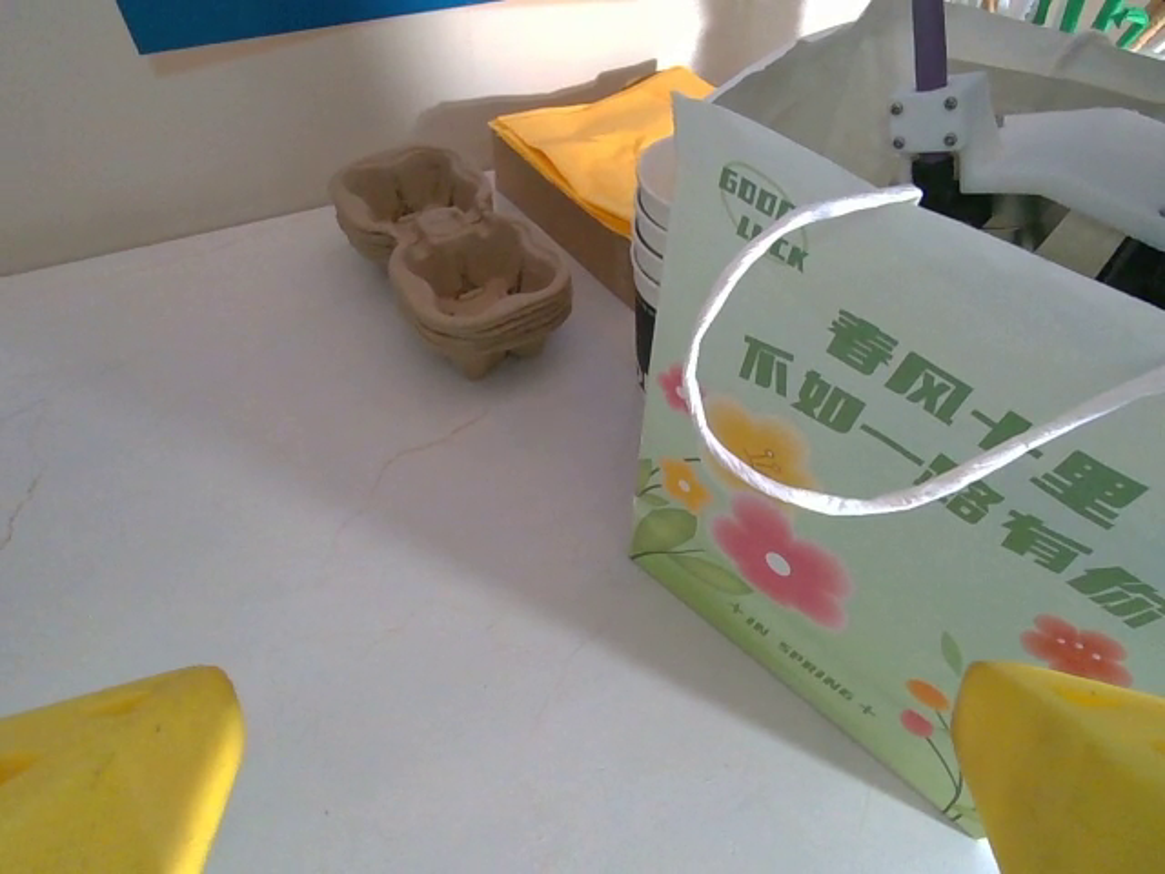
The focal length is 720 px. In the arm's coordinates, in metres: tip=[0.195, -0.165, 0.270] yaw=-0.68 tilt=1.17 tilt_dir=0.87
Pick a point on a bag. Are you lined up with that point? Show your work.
Bag: pixel (896, 345)
Spot straight below the gripper: below the image
Gap right in the image ≈ 0.083 m
Gap up in the image ≈ 0.109 m
Image right, in the arm's axes = (cos(yaw), sin(yaw)) = (cos(-0.68), sin(-0.68)) = (0.778, -0.629)
Image up, in the arm's axes = (-sin(yaw), cos(yaw)) = (0.629, 0.778)
Move = gap right * image right + gap up * image up = 0.083 * (0.778, -0.629) + 0.109 * (0.629, 0.778) = (0.133, 0.033) m
Goal = tip + move = (0.195, -0.165) + (0.133, 0.033) = (0.328, -0.132) m
Length of the move = sqrt(0.133^2 + 0.033^2) = 0.137 m
Lined up (within 0.02 m)? 0.137 >= 0.02, so no
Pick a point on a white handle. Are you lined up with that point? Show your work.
White handle: pixel (871, 201)
Spot straight below the gripper: below the image
Gap right in the image ≈ 0.067 m
Gap up in the image ≈ 0.120 m
Image right, in the arm's axes = (cos(yaw), sin(yaw)) = (cos(-0.68), sin(-0.68)) = (0.778, -0.629)
Image up, in the arm's axes = (-sin(yaw), cos(yaw)) = (0.629, 0.778)
Move = gap right * image right + gap up * image up = 0.067 * (0.778, -0.629) + 0.120 * (0.629, 0.778) = (0.128, 0.051) m
Goal = tip + move = (0.195, -0.165) + (0.128, 0.051) = (0.323, -0.114) m
Length of the move = sqrt(0.128^2 + 0.051^2) = 0.138 m
Lined up (within 0.02 m)? 0.138 >= 0.02, so no
